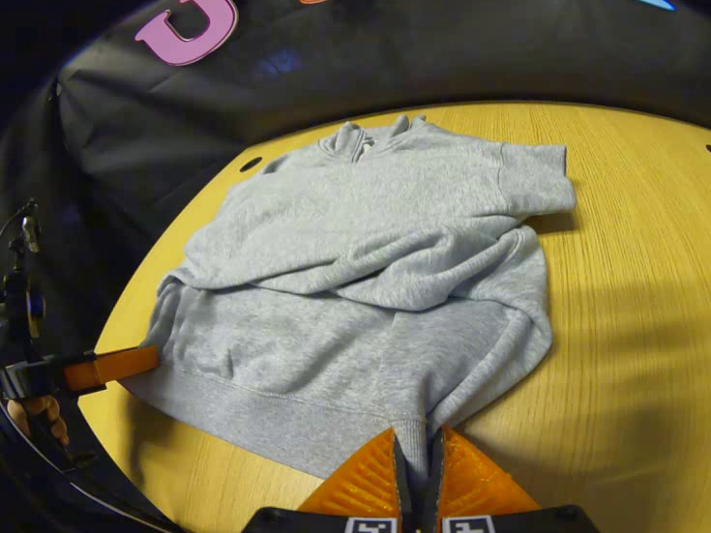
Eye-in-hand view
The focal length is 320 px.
Please determine whether the point at (671, 196) is closer to the camera than the point at (682, 242). Return a boolean.
Answer:
False
Please determine whether the point at (501, 378) is closer to the camera than the point at (480, 258). Return a boolean.
Answer:
True
Please determine whether the point at (454, 310) is closer to the camera than the point at (571, 220). Return a boolean.
Answer:
True
How far is the point at (669, 394) from where the picture was taken?
Answer:
9.9 cm, roughly.
Kindly provide the distance between the point at (669, 394) and the point at (571, 220).
Answer:
About 18.5 cm.
Measure the straight-line distance from the point at (501, 378) to the point at (671, 196).
Answer:
~29.5 cm
Not the pixel distance, the real one: how far is the point at (454, 310) from the point at (480, 258)?
Answer:
Looks like 4.4 cm.
